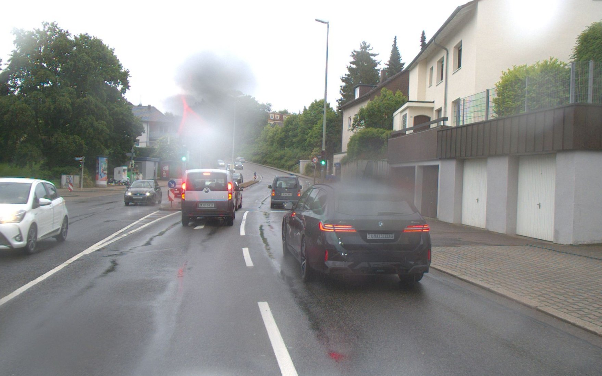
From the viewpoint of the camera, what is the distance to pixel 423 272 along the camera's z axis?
755 cm

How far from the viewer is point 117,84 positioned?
7021 cm

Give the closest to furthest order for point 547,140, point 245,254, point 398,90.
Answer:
point 245,254, point 547,140, point 398,90

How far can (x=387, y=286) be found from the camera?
7443 mm

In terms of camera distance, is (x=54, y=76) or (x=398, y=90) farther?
(x=54, y=76)

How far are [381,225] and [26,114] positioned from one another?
5574cm

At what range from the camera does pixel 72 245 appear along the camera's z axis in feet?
41.7

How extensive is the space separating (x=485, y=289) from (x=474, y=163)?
12.8 meters

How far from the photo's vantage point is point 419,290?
7.44 meters

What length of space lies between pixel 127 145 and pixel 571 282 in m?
70.3

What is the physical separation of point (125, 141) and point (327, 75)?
153 feet

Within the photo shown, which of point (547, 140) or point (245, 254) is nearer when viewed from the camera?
point (245, 254)

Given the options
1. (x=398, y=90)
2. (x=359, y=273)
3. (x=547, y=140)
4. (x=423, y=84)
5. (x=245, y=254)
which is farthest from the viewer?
(x=398, y=90)

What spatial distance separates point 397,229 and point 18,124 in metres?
60.0

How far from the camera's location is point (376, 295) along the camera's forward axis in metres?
7.40

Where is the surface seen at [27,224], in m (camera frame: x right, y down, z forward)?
(-5.57, 0.70, 11.20)

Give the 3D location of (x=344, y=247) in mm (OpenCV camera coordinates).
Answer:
(577, 761, 7377)

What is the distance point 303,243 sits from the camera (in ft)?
25.0

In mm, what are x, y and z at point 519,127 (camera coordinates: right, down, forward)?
(6443, -1701, 16338)

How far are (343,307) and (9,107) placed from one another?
57.3m

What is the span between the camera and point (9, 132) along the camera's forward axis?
57.1 metres

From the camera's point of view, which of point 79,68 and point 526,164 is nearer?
point 526,164

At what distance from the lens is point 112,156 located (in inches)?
2812
